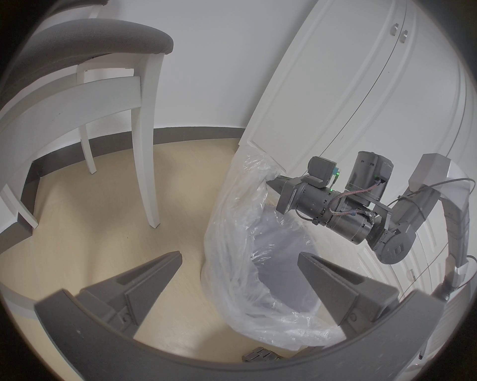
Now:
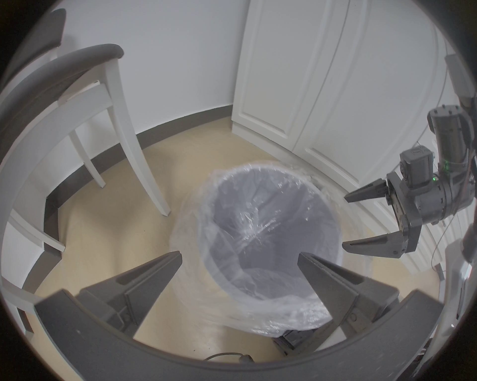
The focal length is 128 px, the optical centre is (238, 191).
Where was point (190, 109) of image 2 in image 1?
[202, 121]
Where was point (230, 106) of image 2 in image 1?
[242, 130]
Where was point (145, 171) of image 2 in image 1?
[149, 182]
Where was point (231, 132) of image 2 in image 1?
[233, 155]
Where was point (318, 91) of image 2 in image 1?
[327, 144]
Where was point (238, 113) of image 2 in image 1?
[247, 139]
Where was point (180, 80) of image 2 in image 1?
[203, 91]
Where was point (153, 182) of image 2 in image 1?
[153, 195]
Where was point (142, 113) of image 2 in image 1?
[155, 111]
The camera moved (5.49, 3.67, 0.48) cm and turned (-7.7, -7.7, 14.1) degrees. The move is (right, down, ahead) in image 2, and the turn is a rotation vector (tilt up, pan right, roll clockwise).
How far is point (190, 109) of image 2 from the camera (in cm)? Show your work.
Same point in image 1: (202, 121)
Lens distortion: too large to triangulate
Depth ≈ 65.4 cm
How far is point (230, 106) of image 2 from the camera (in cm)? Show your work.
Same point in image 1: (242, 130)
Lens distortion: too large to triangulate
Depth ≈ 87.7 cm
